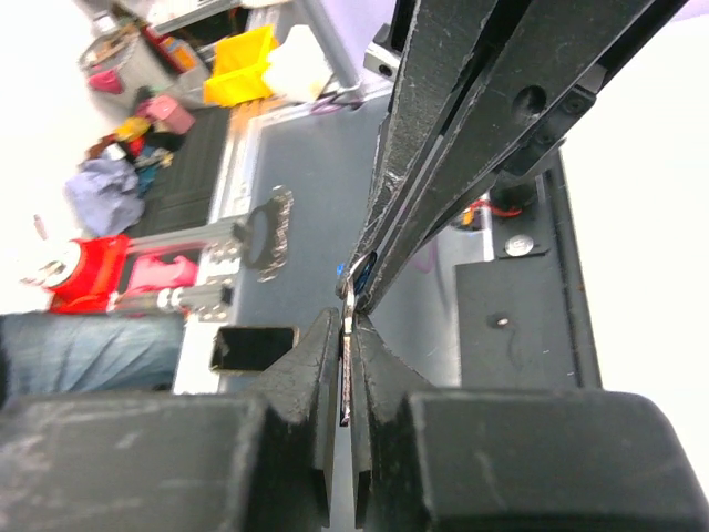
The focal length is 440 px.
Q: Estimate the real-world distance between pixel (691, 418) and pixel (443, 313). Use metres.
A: 0.282
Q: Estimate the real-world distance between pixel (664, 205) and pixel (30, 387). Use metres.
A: 1.062
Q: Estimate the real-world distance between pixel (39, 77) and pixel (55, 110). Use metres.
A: 0.160
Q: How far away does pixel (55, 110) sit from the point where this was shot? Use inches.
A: 85.5
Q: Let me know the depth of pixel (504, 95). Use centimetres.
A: 11.0
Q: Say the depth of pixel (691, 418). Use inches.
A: 17.3
